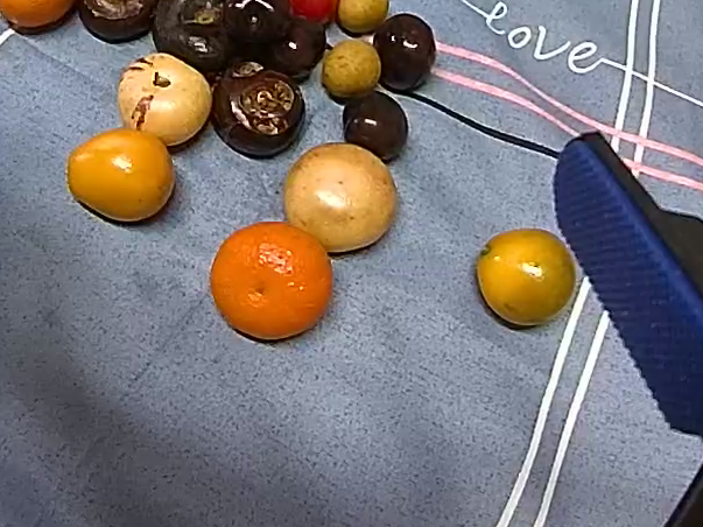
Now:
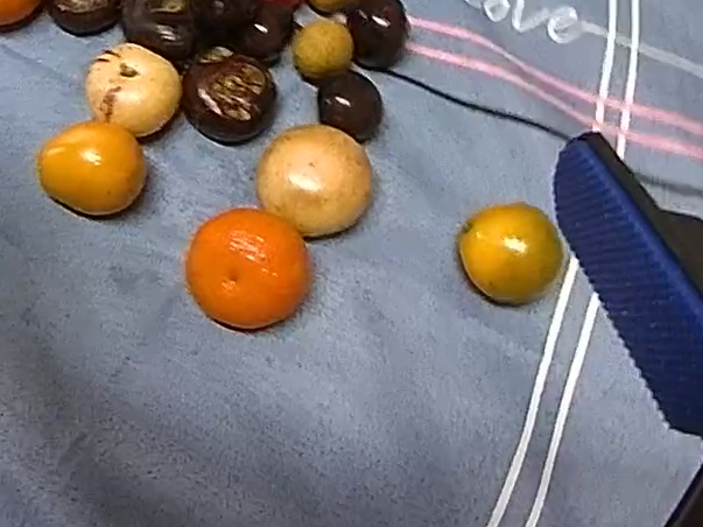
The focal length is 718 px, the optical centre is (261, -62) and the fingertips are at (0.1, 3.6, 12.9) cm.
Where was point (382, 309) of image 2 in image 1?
[400, 326]
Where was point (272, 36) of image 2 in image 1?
[303, 54]
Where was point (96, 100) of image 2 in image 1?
[128, 108]
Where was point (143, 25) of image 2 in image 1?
[176, 35]
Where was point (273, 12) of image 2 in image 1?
[305, 29]
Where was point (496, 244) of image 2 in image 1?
[513, 268]
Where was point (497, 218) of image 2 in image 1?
[514, 243]
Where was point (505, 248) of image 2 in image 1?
[522, 272]
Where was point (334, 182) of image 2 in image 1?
[360, 200]
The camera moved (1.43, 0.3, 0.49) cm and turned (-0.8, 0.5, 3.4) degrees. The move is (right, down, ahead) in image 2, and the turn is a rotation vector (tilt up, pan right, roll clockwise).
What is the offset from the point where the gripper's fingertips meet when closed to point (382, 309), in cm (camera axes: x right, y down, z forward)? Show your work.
Same point in image 1: (400, 326)
Lens distortion: too large to triangulate
Estimated depth ≈ 24.4 cm
Right of the camera ≈ 4.6 cm
Down from the camera ≈ 14.1 cm
From the fingertips = (right, down, depth) - fingertips = (4.6, 14.1, 24.4) - (0.1, 3.6, 12.9) = (4.5, 10.5, 11.5) cm
Is that point where the fingertips would close? no
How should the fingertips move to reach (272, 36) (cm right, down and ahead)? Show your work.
Same point in image 1: (303, 54)
Lens distortion: small
Corrected for the turn = (303, 54) rotated by (0.8, -0.5, -3.4) degrees = (303, 41)
Shift in x = 303 - 272 = 31 px
Pixels from centre = 303 - 261 = 42 px
Depth = (focal length · move right - pixels from centre · move ahead) / shift = (718 · 1.43 - 42 · 0.49) / 31 = (1026.74 - 20.58) / 31 = 1006.16 / 31 = 32.5 cm
Right of the camera = (x - centre x) · depth / focal length = (272 - 261) · 32.5 / 718 = 0.5 cm
Down from the camera = (y - centre y) · depth / focal length = (36 - (-62)) · 32.5 / 718 = 4.4 cm
From the fingertips = (right, down, depth) - fingertips = (0.5, 4.4, 32.5) - (0.1, 3.6, 12.9) = (0.4, 0.8, 19.6) cm
Is that point where the fingertips would close? no
